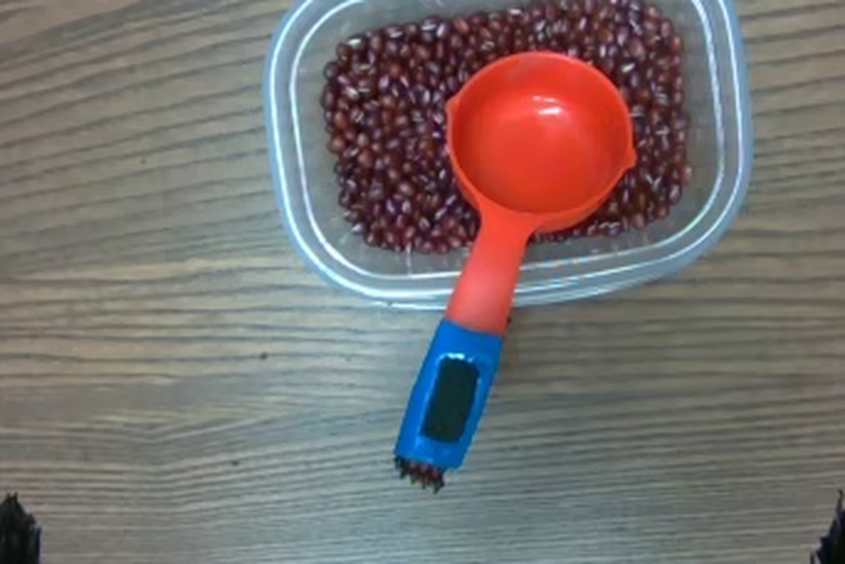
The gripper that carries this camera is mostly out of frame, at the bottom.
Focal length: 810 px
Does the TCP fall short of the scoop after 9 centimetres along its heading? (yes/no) Yes
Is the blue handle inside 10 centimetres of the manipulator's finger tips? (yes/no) No
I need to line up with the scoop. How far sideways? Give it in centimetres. Right 3.7 centimetres
